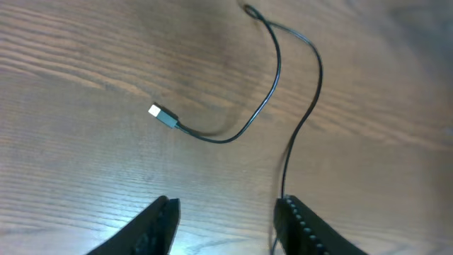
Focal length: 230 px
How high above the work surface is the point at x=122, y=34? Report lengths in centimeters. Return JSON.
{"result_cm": 0.0}
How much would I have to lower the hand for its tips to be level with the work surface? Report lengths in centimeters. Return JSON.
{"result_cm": 23.4}
